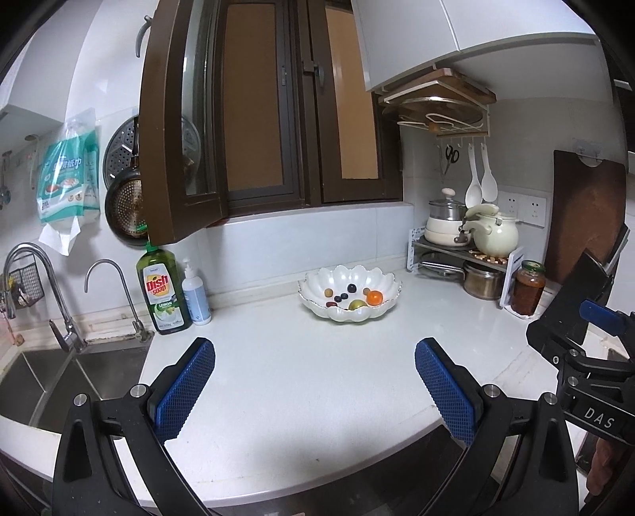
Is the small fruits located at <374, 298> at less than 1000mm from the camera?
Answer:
Yes.
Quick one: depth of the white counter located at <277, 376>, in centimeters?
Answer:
~43.2cm.
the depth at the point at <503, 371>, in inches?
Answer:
~13.8in.
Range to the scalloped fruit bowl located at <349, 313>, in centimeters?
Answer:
~54.5cm.
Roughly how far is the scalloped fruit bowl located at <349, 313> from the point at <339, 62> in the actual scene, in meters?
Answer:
~0.890m.
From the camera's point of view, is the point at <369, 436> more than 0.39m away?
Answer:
No.
